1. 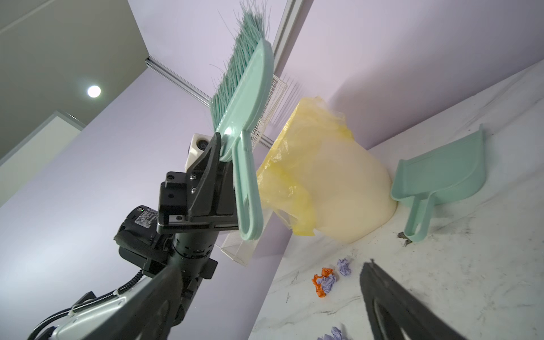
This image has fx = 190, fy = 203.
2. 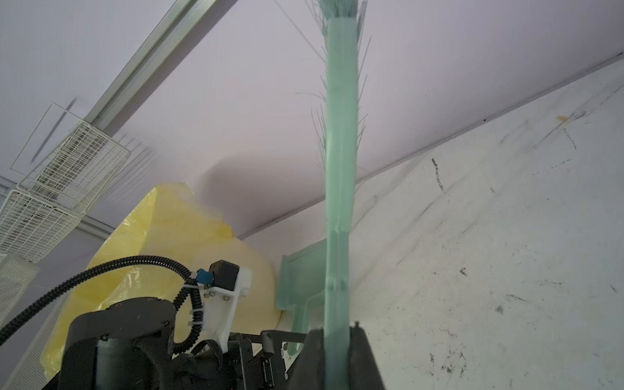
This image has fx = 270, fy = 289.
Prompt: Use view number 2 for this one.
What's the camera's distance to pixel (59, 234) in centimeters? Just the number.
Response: 53.3

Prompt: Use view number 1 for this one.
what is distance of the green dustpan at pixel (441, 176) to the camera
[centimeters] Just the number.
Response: 33.5

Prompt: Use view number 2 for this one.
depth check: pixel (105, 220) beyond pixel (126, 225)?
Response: Yes

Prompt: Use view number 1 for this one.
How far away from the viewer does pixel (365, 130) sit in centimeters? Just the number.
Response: 58.9

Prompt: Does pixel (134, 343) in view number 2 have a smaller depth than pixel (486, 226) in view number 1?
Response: Yes

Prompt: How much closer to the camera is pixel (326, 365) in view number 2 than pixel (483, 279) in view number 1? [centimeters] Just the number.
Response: 14.1

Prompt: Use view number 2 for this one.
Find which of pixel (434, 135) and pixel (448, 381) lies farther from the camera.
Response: pixel (434, 135)

